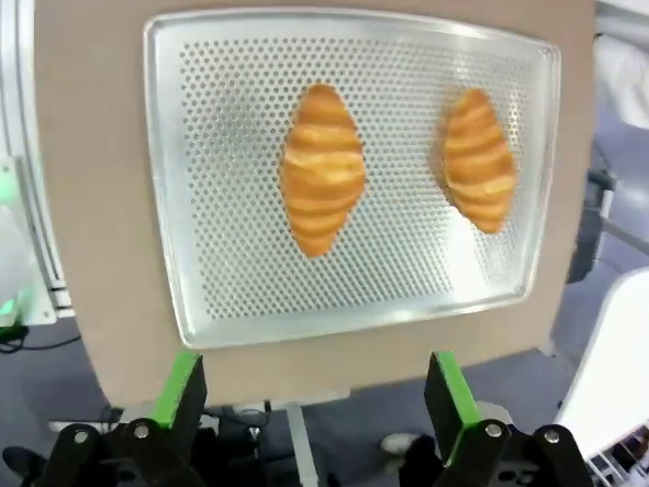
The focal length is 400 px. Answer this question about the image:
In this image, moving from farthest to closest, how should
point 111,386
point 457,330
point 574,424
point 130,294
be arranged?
point 574,424 > point 457,330 > point 111,386 > point 130,294

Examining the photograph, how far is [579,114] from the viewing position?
0.39 meters

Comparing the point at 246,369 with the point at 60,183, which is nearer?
the point at 60,183

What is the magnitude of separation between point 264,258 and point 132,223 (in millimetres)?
127

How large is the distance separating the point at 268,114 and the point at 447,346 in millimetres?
344

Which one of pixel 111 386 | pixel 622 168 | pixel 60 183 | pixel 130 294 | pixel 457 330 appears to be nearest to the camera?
pixel 60 183

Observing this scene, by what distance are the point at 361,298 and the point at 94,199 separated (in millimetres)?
279

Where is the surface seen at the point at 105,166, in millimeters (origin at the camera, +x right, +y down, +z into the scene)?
(-189, -67, 305)

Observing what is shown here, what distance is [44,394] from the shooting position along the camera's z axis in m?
1.41

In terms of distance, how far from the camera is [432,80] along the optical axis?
1.113 ft

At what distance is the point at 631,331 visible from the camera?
1.950ft

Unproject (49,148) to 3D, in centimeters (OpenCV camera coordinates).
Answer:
(-24.1, -8.4, 28.5)

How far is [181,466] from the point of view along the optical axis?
77 millimetres

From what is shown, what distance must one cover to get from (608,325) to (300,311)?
553mm

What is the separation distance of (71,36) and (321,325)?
0.36 meters

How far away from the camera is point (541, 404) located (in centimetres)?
211.5

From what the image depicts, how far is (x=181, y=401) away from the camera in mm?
104

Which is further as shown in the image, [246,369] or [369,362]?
[369,362]

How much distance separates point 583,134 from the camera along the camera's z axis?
1.310 ft

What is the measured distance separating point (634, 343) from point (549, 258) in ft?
1.38

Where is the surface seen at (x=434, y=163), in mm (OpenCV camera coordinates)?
(107, -78, 371)

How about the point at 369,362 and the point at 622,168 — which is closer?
the point at 369,362

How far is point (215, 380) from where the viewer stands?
1.352 feet
